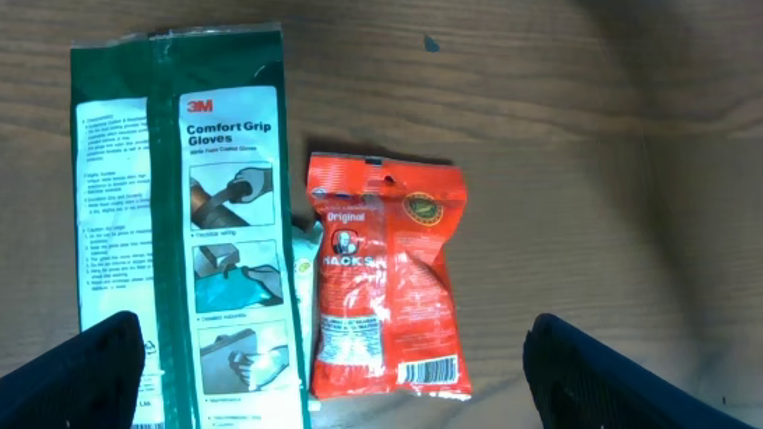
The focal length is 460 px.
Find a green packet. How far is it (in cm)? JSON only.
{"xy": [178, 92], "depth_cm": 28.2}
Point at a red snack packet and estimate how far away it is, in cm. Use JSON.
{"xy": [389, 203], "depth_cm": 30.1}
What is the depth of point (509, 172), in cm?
35.5
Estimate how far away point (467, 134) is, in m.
0.351
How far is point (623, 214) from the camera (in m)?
0.374
